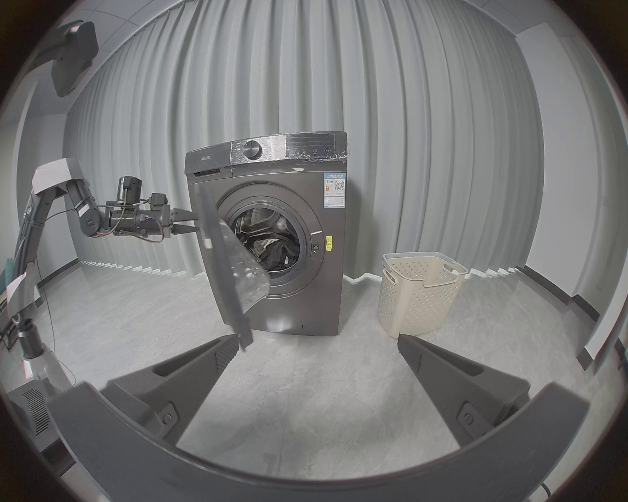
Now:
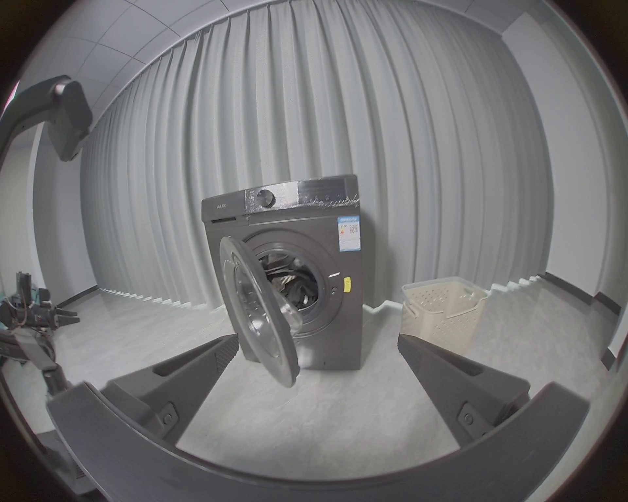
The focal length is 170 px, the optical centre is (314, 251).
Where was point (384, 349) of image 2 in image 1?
[362, 318]
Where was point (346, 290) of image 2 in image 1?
[328, 249]
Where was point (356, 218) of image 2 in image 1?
[343, 175]
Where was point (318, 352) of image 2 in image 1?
[297, 316]
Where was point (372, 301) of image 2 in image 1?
[352, 272]
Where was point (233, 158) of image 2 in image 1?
[221, 118]
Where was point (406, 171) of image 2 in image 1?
[397, 145]
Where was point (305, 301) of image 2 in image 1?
[286, 262]
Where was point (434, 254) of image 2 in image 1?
[417, 231]
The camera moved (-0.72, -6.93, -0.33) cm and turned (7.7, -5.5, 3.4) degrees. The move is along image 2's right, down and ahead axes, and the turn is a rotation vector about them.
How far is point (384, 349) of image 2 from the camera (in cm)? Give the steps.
Match in image 1: (362, 318)
Lens distortion: too large to triangulate
Depth ≈ 79.3 cm
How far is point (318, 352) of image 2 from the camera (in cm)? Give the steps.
Match in image 1: (297, 316)
Lens distortion: too large to triangulate
Depth ≈ 67.3 cm
